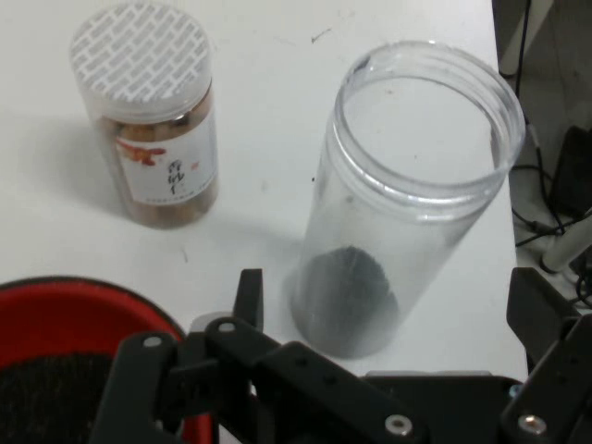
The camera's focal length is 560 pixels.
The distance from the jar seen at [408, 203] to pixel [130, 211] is 21.1 cm.
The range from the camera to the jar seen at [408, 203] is 18.0 cm.
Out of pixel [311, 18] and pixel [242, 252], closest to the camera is pixel [242, 252].
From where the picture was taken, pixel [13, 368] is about 28.0 cm away.
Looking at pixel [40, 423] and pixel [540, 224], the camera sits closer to pixel [40, 423].
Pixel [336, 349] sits 31.0 cm from the camera.
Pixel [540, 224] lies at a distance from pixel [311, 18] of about 72.5 cm.
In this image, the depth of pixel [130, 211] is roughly 34.1 cm.
